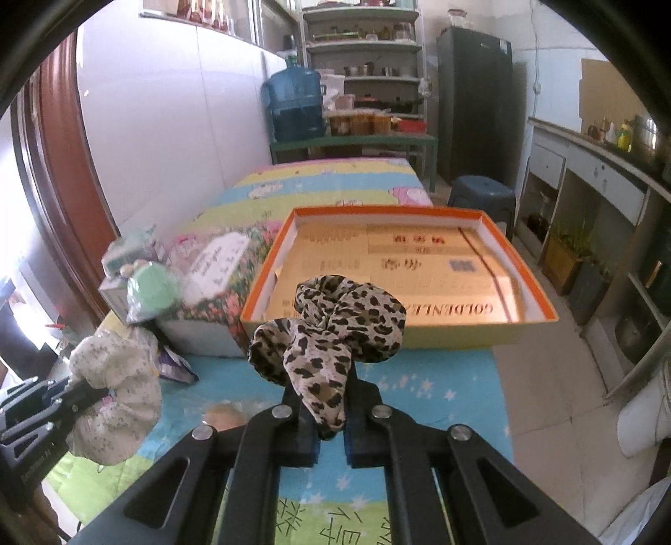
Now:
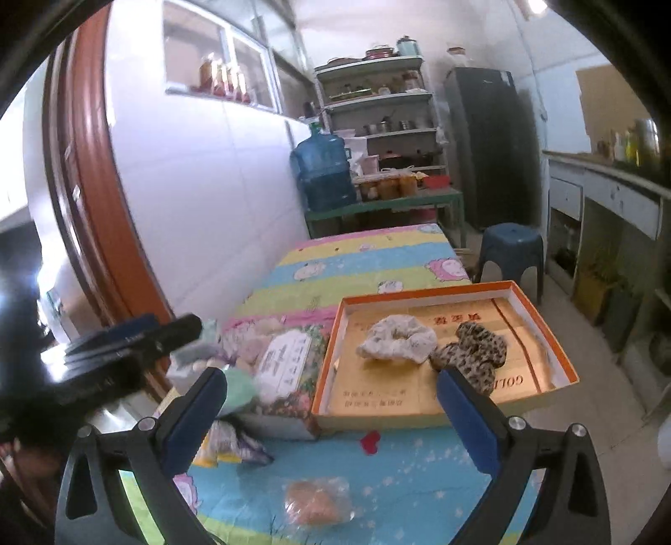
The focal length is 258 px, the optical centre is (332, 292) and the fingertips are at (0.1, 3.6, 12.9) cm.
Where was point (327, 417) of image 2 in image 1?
[257, 325]
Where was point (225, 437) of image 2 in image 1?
[143, 345]
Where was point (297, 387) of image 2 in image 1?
[227, 287]
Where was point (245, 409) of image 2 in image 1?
[166, 314]
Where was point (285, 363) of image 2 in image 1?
[217, 263]
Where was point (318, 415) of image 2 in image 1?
[248, 321]
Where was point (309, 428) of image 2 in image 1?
[236, 338]
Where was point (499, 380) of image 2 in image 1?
[465, 305]
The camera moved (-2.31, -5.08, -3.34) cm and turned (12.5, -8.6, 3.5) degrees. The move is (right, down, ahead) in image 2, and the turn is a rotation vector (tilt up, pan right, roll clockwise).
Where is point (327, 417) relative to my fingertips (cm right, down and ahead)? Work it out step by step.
Same point in image 1: (257, 325)
Lens distortion: too large to triangulate
Depth by eye ~ 23.9 cm
Right of the camera ~ -0.5 cm
Down from the camera ~ 12.6 cm
Offset = (right, down, depth) - fingertips = (-0.5, 12.6, 23.9) - (0.1, 3.6, 12.9) = (-0.6, 9.0, 11.0) cm
Would the fingertips close on that exact spot? no
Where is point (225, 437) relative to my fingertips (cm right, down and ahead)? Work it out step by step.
Same point in image 1: (143, 345)
Lens distortion: too large to triangulate
Depth by eye ~ 21.6 cm
Right of the camera ~ -10.9 cm
Down from the camera ~ 14.7 cm
Offset = (right, down, depth) - fingertips = (-10.9, 14.7, 21.6) - (0.1, 3.6, 12.9) = (-11.0, 11.1, 8.7) cm
Would the fingertips close on that exact spot? no
